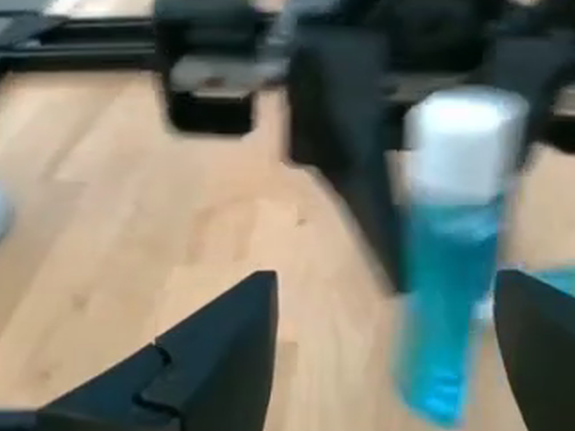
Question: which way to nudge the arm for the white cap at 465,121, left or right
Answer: Right!

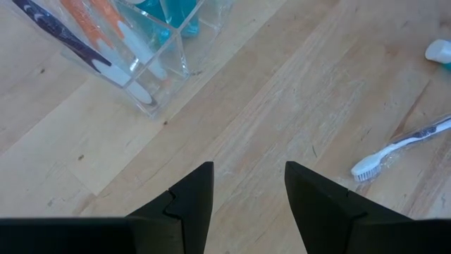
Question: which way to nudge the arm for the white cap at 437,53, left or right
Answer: Right!

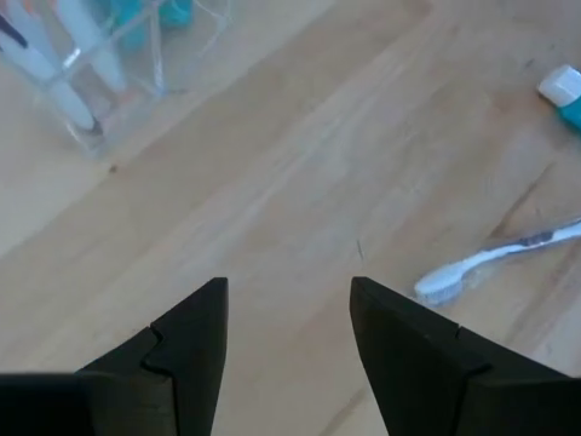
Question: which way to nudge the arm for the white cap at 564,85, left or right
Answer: Right!

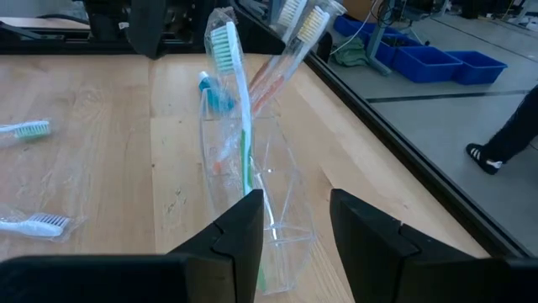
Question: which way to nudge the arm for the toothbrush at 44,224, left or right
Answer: Left!

